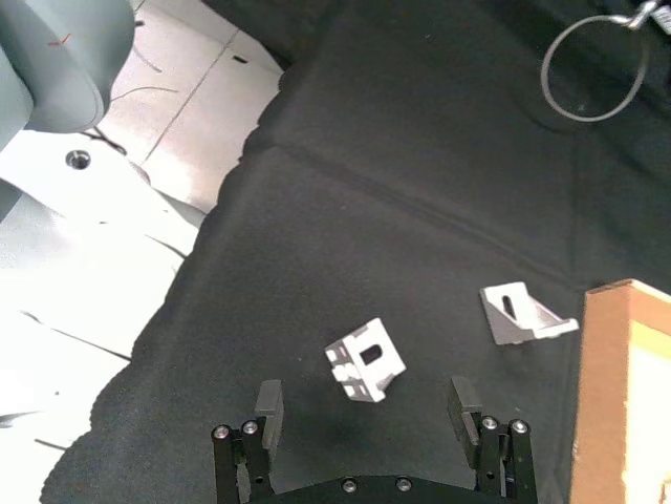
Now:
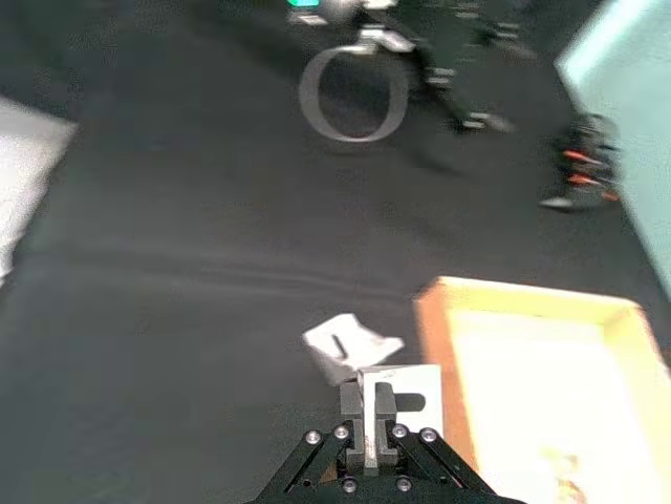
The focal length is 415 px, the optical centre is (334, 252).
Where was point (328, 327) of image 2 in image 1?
[504, 289]
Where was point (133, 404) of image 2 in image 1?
[330, 297]
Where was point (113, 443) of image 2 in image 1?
[311, 323]
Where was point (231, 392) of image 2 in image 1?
[408, 316]
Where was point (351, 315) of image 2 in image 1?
[524, 285]
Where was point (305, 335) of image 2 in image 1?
[484, 290]
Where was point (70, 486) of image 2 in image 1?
[276, 344]
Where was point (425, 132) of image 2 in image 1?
[637, 127]
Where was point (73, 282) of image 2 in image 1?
[301, 178]
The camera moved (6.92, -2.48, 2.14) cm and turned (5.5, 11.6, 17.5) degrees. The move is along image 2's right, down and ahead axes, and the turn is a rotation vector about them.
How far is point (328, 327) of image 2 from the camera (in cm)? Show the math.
Same point in image 1: (504, 289)
Lens distortion: small
Without the rotation = (504, 289) rotated by (-5.5, -11.6, -17.5) degrees = (423, 288)
Disparity in x = 423 - 328 = 95 px
Pixels from centre = 423 - 334 = 89 px
Depth = (focal length * move right - pixels from centre * move ahead) / disparity = (415 * 6.92 - 89 * 2.14) / 95 = (2871.8 - 190.46) / 95 = 2681.34 / 95 = 28.2 cm
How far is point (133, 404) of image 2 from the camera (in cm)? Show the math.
Same point in image 1: (330, 297)
Lens distortion: small
Without the rotation = (330, 297) rotated by (-5.5, -11.6, -17.5) degrees = (266, 351)
Disparity in x = 266 - 133 = 133 px
Pixels from centre = 266 - 334 = -68 px
Depth = (focal length * move right - pixels from centre * move ahead) / disparity = (415 * 6.92 - (-68) * 2.14) / 133 = (2871.8 - (-145.52)) / 133 = 3017.32 / 133 = 22.7 cm
